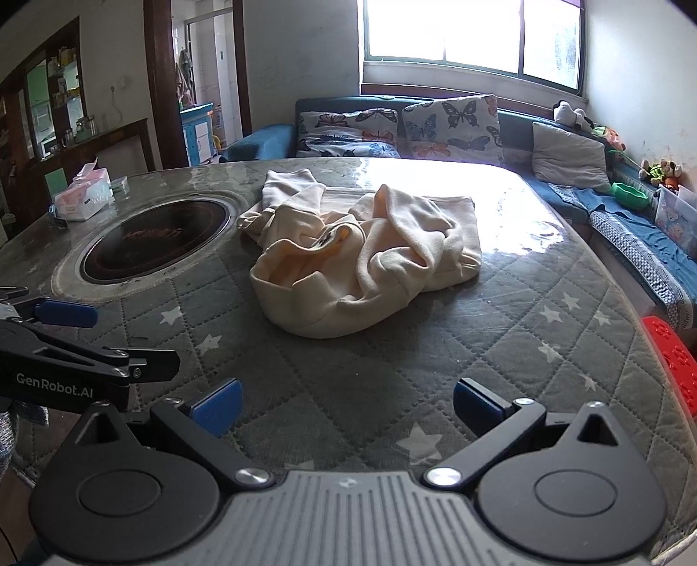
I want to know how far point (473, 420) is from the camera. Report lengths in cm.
10.4cm.
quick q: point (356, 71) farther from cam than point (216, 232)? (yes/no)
Yes.
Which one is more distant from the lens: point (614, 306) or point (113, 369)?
Point (614, 306).
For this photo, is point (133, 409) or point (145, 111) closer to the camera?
Point (133, 409).
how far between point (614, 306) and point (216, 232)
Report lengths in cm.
47.1cm.
